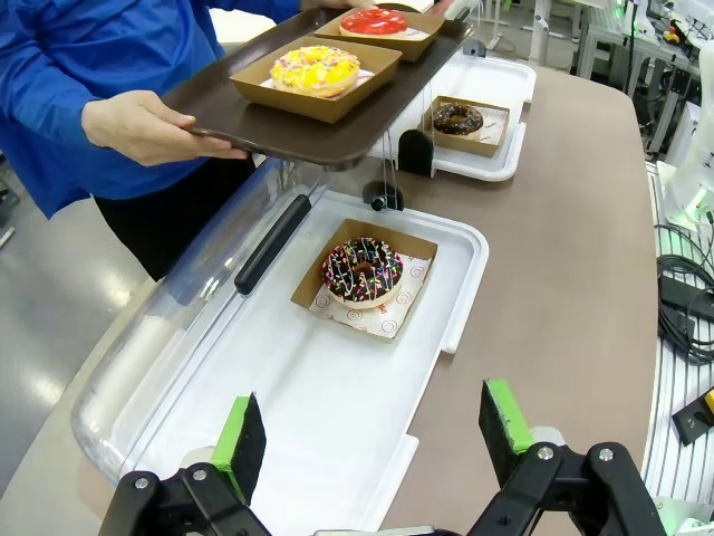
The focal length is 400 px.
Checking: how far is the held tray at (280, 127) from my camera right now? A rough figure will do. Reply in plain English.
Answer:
Maybe 38 cm.
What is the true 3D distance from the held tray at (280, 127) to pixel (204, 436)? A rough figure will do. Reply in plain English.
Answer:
It comes to 34 cm.
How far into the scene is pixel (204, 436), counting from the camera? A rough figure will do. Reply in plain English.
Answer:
40 cm from the camera.
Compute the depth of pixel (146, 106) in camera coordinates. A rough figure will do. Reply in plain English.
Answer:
It's about 34 cm away.
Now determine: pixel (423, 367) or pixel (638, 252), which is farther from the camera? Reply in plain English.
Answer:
Pixel (638, 252) sits farther back.
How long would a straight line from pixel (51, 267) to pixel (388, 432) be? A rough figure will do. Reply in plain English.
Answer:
The distance is about 234 cm.
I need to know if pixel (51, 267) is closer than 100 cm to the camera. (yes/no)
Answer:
No
